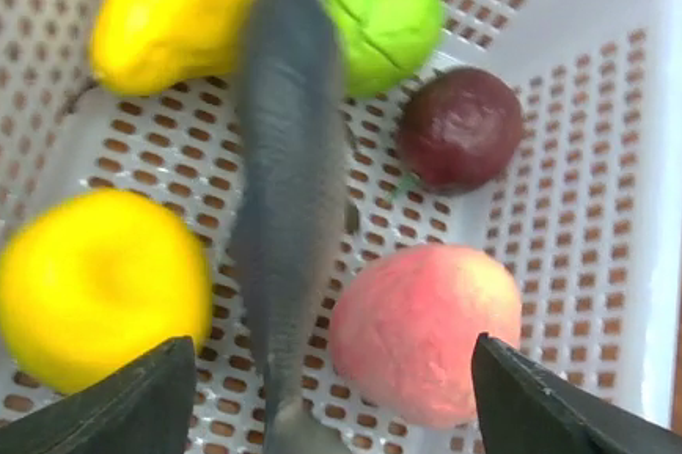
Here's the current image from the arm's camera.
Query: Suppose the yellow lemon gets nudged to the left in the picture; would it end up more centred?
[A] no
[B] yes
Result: A
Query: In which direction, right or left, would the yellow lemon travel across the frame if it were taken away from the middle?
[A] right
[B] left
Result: B
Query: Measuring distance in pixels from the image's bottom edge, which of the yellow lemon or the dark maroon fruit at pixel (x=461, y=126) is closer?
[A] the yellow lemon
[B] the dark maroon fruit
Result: A
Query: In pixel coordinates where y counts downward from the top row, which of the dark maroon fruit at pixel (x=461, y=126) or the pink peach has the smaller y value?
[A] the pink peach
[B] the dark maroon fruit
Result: B
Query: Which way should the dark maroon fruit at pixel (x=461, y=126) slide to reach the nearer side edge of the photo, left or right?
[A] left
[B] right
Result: B
